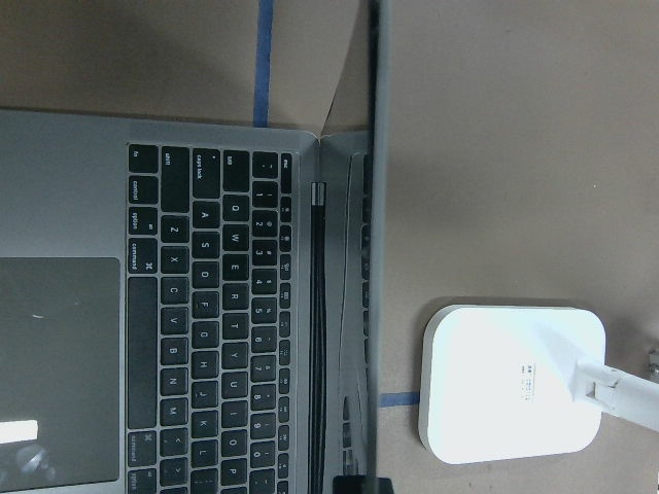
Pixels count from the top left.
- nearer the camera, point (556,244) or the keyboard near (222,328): the keyboard near (222,328)
